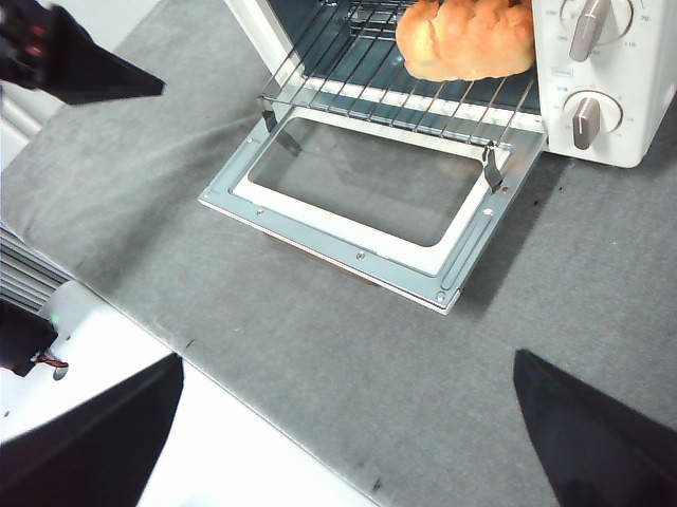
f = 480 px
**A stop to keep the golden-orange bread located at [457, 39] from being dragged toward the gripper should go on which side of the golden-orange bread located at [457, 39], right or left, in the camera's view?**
Left

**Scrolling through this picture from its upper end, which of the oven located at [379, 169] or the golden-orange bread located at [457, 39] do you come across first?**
The golden-orange bread

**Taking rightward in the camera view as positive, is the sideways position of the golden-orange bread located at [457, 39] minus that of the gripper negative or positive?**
Positive

